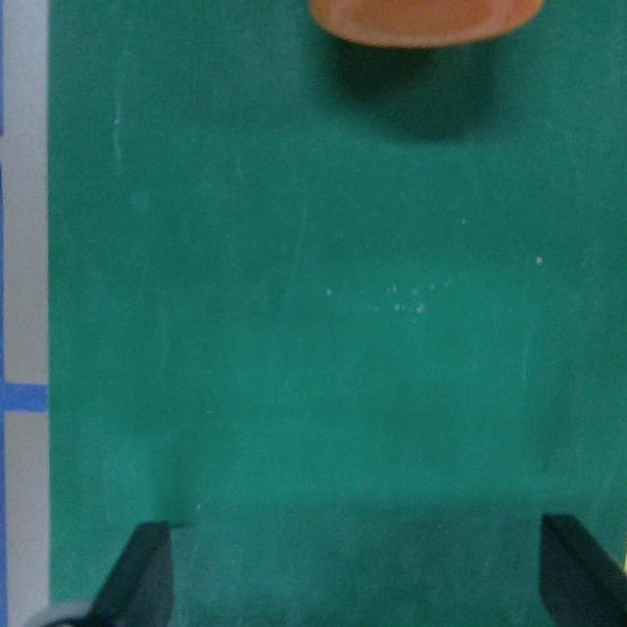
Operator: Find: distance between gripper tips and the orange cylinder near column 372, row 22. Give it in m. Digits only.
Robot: 0.122
